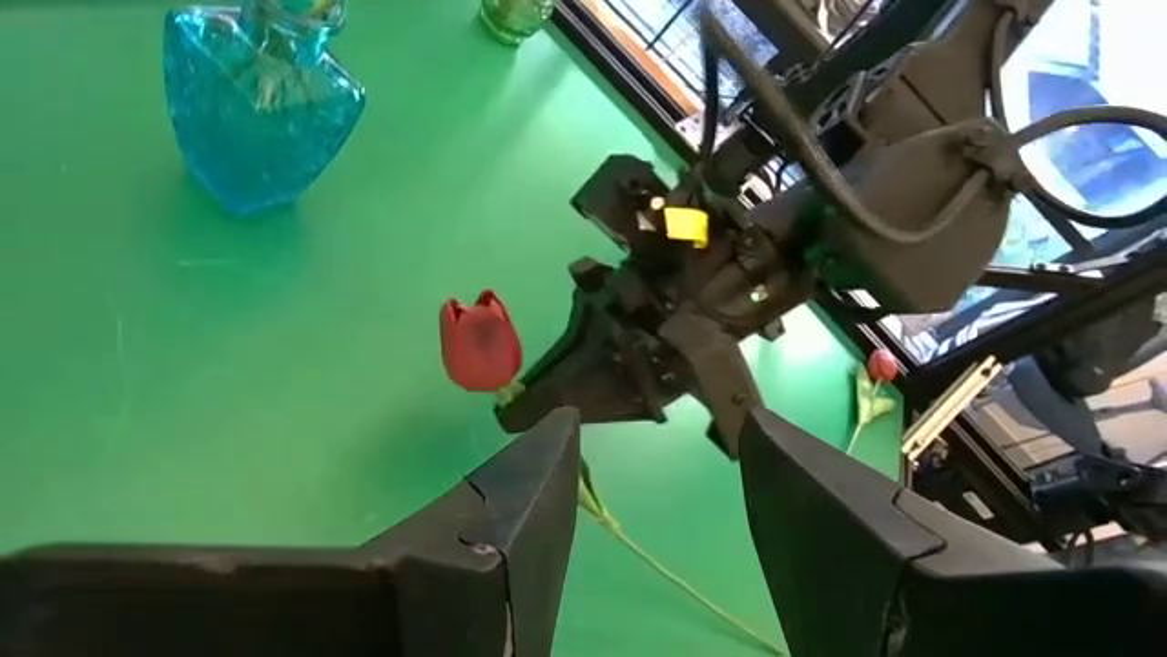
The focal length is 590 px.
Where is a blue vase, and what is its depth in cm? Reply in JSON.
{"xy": [265, 101], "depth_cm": 28.0}
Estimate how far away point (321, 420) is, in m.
0.303
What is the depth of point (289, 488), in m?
0.278
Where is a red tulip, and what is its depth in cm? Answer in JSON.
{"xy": [480, 338], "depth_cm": 27.5}
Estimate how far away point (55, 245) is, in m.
0.273
